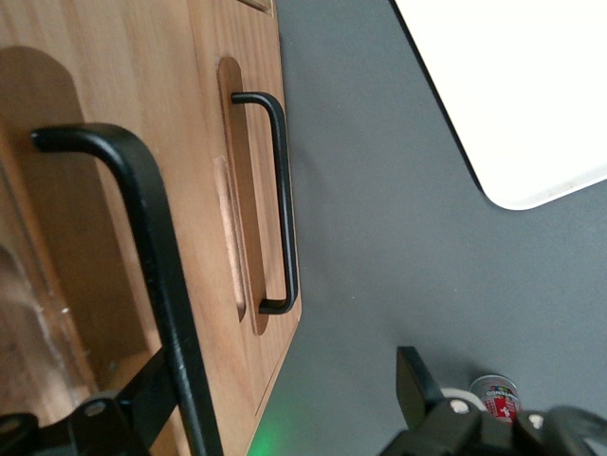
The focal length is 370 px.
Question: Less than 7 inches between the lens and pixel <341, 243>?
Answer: nope

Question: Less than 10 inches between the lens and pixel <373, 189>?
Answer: nope

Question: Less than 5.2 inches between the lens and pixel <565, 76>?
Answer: nope

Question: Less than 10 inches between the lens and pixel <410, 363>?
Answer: yep

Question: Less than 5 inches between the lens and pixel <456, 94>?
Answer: nope

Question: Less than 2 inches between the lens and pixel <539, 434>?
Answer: nope

